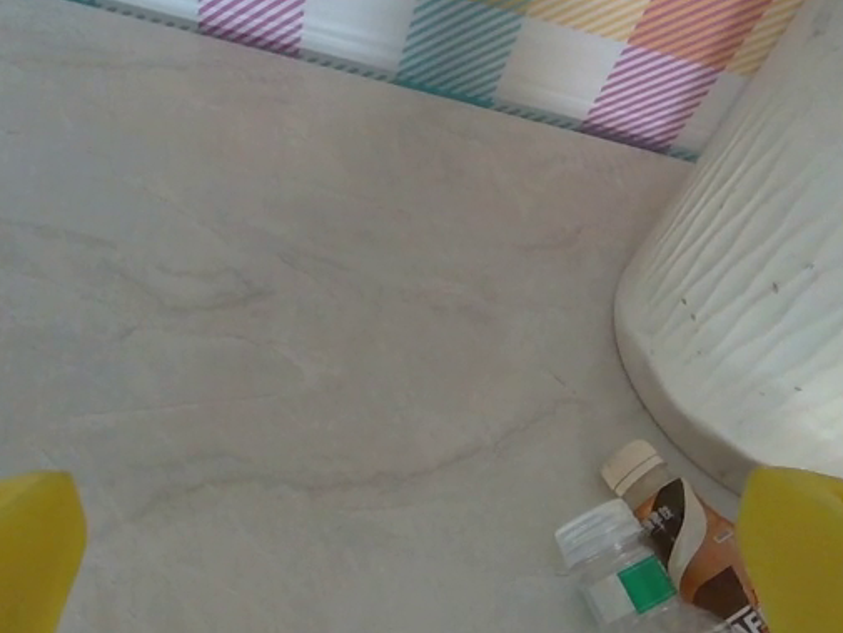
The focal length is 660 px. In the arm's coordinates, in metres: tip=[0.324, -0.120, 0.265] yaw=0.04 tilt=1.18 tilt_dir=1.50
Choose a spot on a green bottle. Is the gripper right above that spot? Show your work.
Green bottle: pixel (618, 570)
Spot straight below the gripper: below the picture
Offset right in the picture: about 0.154 m
Offset up in the picture: about 0.054 m
Picture right, in the arm's axes = (cos(yaw), sin(yaw)) = (cos(0.04), sin(0.04)) = (0.999, 0.040)
Picture up, in the arm's axes = (-sin(yaw), cos(yaw)) = (-0.040, 0.999)
Move = offset right * picture right + offset up * picture up = 0.154 * (0.999, 0.040) + 0.054 * (-0.040, 0.999) = (0.152, 0.060) m
Goal = tip + move = (0.324, -0.120) + (0.152, 0.060) = (0.476, -0.060) m
Distance to move = sqrt(0.152^2 + 0.060^2) = 0.163 m
Lined up (within 0.02 m)? 0.163 >= 0.02, so no
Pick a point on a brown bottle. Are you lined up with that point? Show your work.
Brown bottle: pixel (685, 543)
Spot straight below the gripper: below the picture
Offset right in the picture: about 0.198 m
Offset up in the picture: about 0.070 m
Picture right, in the arm's axes = (cos(yaw), sin(yaw)) = (cos(0.04), sin(0.04)) = (0.999, 0.040)
Picture up, in the arm's axes = (-sin(yaw), cos(yaw)) = (-0.040, 0.999)
Move = offset right * picture right + offset up * picture up = 0.198 * (0.999, 0.040) + 0.070 * (-0.040, 0.999) = (0.195, 0.078) m
Goal = tip + move = (0.324, -0.120) + (0.195, 0.078) = (0.519, -0.042) m
Distance to move = sqrt(0.195^2 + 0.078^2) = 0.210 m
Lined up (within 0.02 m)? 0.210 >= 0.02, so no
